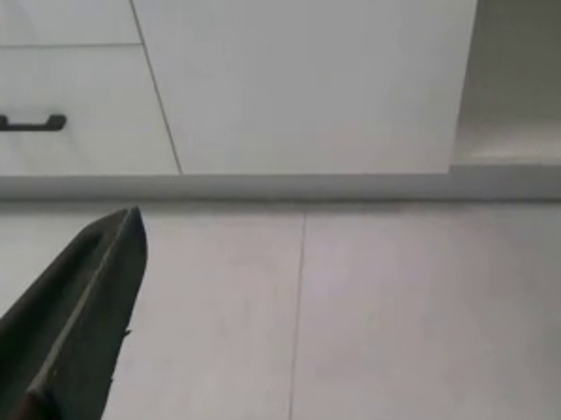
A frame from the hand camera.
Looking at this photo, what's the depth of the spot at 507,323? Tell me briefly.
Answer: The range from the camera to the spot at 507,323 is 0.782 m.
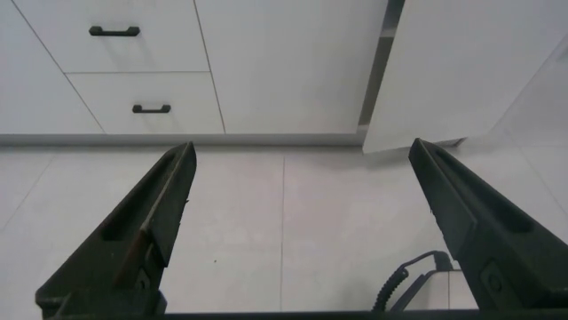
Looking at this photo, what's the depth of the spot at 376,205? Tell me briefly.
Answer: The range from the camera to the spot at 376,205 is 0.800 m.
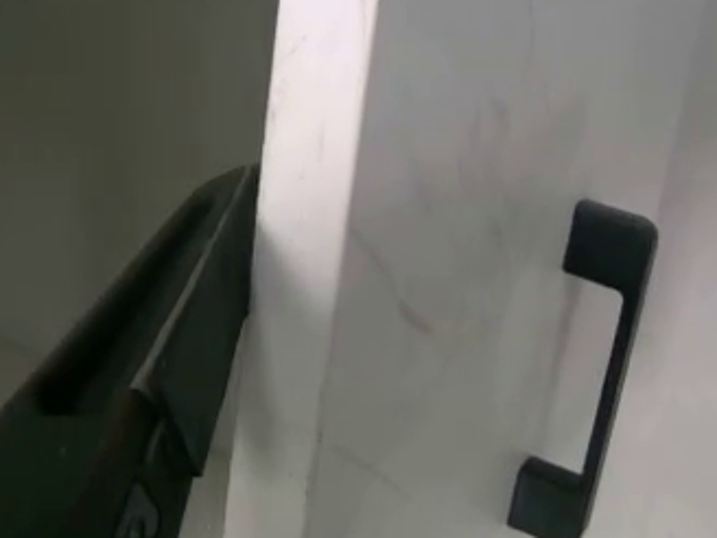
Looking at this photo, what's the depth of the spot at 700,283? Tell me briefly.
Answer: The range from the camera to the spot at 700,283 is 0.545 m.
